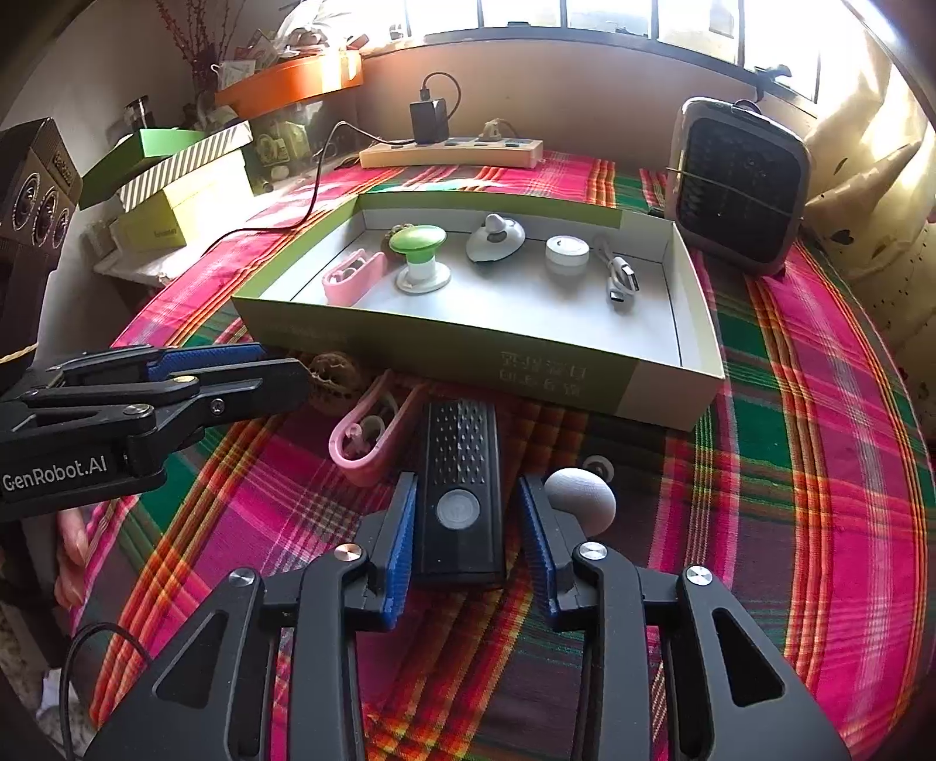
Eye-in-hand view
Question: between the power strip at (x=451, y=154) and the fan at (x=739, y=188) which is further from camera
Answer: The power strip.

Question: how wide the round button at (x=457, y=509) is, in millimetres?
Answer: 12 millimetres.

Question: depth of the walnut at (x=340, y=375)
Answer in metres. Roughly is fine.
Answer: 0.14 metres.

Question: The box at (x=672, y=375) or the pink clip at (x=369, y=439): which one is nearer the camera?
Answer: The box.

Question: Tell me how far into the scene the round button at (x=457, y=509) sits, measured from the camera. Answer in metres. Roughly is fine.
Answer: 0.10 metres.

